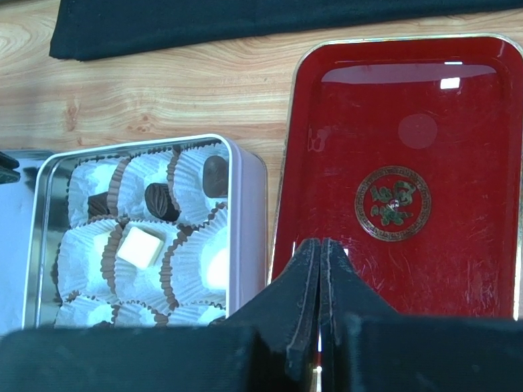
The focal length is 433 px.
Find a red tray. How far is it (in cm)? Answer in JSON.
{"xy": [419, 114], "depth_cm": 31.9}
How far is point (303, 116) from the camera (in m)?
0.34
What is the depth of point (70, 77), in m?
0.44
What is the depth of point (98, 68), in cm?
42.9
